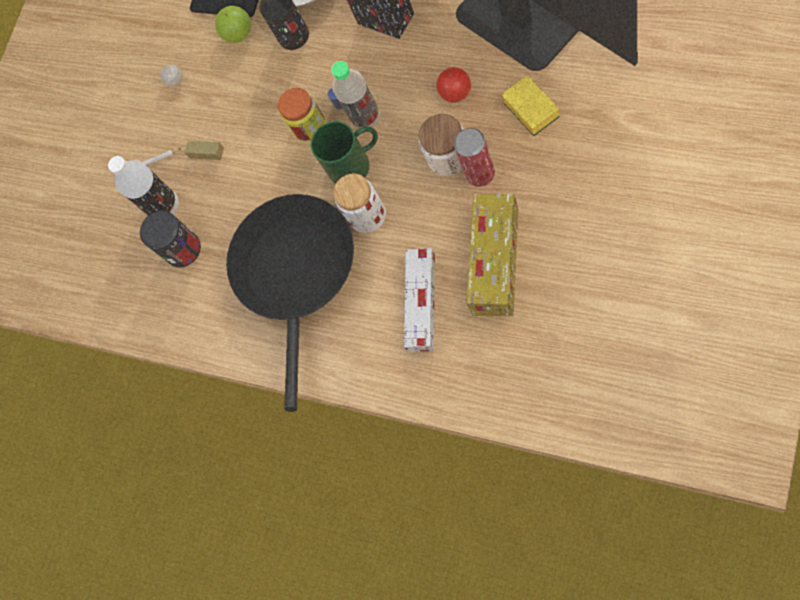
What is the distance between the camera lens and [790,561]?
2.22m

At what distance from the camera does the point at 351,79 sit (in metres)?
1.76

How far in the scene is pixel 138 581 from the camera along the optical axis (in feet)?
8.35

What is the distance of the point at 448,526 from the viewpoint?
2.41 m

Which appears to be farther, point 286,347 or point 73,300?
point 73,300

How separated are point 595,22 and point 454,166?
1.118 feet

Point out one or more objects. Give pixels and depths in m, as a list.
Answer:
- sponge [530, 105]: 1.796 m
- can [474, 157]: 1.692 m

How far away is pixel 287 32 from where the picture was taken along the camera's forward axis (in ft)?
6.33

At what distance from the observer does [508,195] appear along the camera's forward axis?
1.71 m

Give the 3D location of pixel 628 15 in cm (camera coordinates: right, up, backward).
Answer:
(36.3, 45.1, -159.7)

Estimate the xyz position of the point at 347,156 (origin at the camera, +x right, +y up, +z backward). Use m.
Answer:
(-0.092, 0.252, -1.768)

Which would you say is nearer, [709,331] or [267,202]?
[709,331]

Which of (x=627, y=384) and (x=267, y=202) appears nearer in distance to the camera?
(x=627, y=384)

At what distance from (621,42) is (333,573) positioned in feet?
4.70

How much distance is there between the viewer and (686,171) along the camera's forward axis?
5.674 feet

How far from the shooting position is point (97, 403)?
272.3cm

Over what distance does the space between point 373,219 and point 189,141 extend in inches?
16.78

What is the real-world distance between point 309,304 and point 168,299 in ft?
0.92
